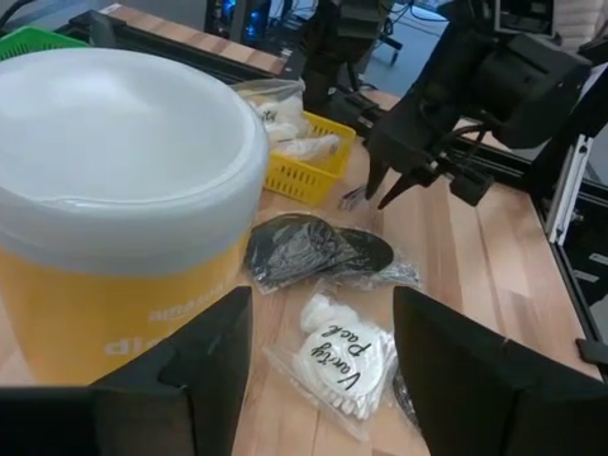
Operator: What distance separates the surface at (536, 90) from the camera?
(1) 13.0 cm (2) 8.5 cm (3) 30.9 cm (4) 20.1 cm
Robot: 3
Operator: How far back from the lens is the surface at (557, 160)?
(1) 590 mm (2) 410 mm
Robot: 1
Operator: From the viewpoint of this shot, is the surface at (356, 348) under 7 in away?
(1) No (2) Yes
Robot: 1
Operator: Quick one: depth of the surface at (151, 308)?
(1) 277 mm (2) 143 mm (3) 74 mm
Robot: 2
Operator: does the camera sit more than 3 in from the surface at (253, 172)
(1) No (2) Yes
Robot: 2
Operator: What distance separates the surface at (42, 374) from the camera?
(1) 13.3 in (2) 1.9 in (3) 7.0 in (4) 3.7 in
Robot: 3
